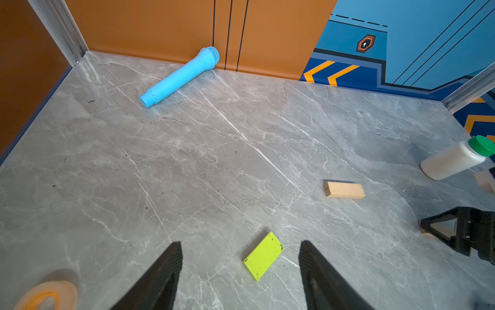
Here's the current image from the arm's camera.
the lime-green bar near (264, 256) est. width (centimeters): 3
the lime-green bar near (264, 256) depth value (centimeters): 25
